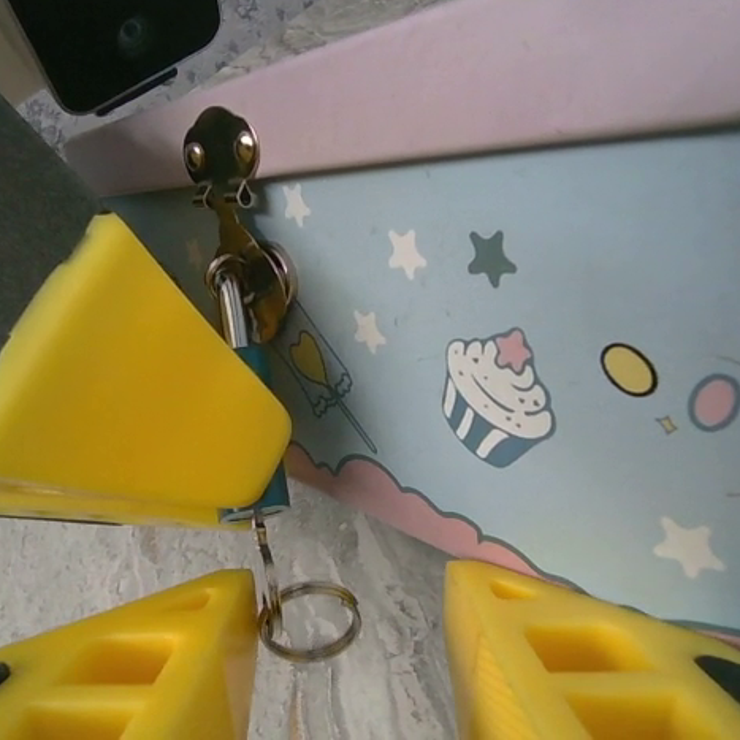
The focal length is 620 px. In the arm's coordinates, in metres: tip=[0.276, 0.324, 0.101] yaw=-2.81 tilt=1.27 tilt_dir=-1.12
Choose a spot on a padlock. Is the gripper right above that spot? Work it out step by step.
Padlock: at (278, 495)
Where the gripper would land: below the picture
Error right in the picture ≈ -0.004 m
Error up in the picture ≈ 0.009 m
Picture right, in the arm's axes = (cos(yaw), sin(yaw)) = (cos(-2.81), sin(-2.81)) = (-0.946, -0.326)
Picture up, in the arm's axes = (-sin(yaw), cos(yaw)) = (0.326, -0.946)
Move = error right × picture right + error up × picture up = -0.004 × (-0.946, -0.326) + 0.009 × (0.326, -0.946) = (0.007, -0.007) m
New position = tip + move = (0.276, 0.324) + (0.007, -0.007) = (0.283, 0.317) m
Length of the move = √(0.007² + (-0.007)²) = 0.010 m
Lined up (within 0.02 m)? 0.010 < 0.02, so yes
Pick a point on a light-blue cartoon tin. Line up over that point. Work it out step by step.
Light-blue cartoon tin: at (595, 297)
Where the gripper would land: below the picture
Error right in the picture ≈ 0.041 m
Error up in the picture ≈ 0.004 m
Picture right, in the arm's axes = (cos(yaw), sin(yaw)) = (cos(-2.81), sin(-2.81)) = (-0.946, -0.326)
Picture up, in the arm's axes = (-sin(yaw), cos(yaw)) = (0.326, -0.946)
Move = error right × picture right + error up × picture up = 0.041 × (-0.946, -0.326) + 0.004 × (0.326, -0.946) = (-0.037, -0.017) m
New position = tip + move = (0.276, 0.324) + (-0.037, -0.017) = (0.239, 0.307) m
Length of the move = √((-0.037)² + (-0.017)²) = 0.041 m
Lined up before the move (within 0.02 m)? 0.041 ≥ 0.02, so no
